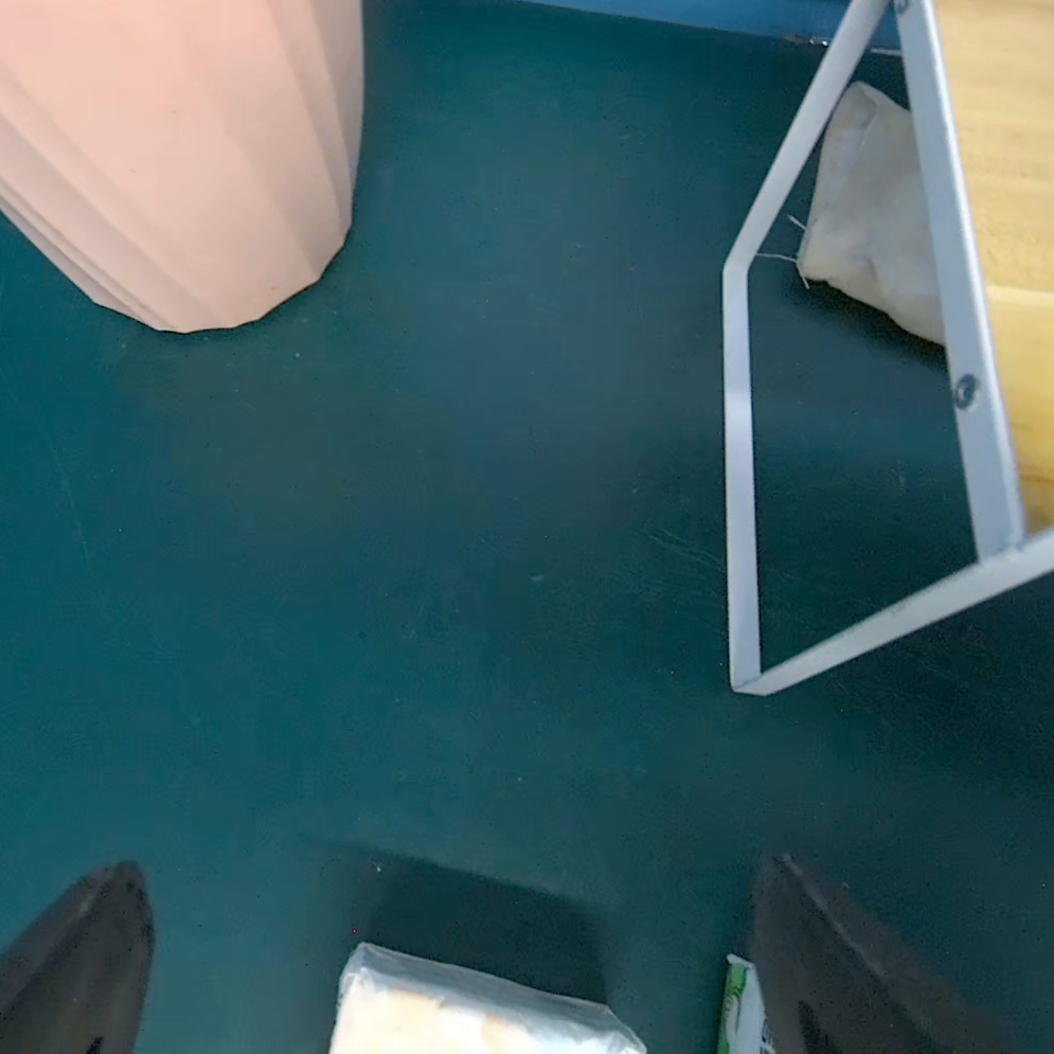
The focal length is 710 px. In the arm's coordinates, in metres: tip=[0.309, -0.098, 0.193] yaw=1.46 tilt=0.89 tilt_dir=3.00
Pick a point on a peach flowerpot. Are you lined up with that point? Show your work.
Peach flowerpot: at (131, 67)
Where the gripper would land if lowered straight down: (436, 817)
Error right in the image ~ -0.089 m
Error up in the image ~ 0.184 m
Image right, in the arm's axes = (cos(yaw), sin(yaw)) = (cos(1.46), sin(1.46)) = (0.111, 0.994)
Image up, in the arm's axes = (-sin(yaw), cos(yaw)) = (-0.994, 0.111)
Move = error right * image right + error up * image up = -0.089 * (0.111, 0.994) + 0.184 * (-0.994, 0.111) = (-0.193, -0.068) m
New position = tip + move = (0.309, -0.098) + (-0.193, -0.068) = (0.116, -0.166) m
Length of the move = sqrt((-0.193)**2 + (-0.068)**2) = 0.205 m
Lined up (within 0.02 m)? 0.205 >= 0.02, so no
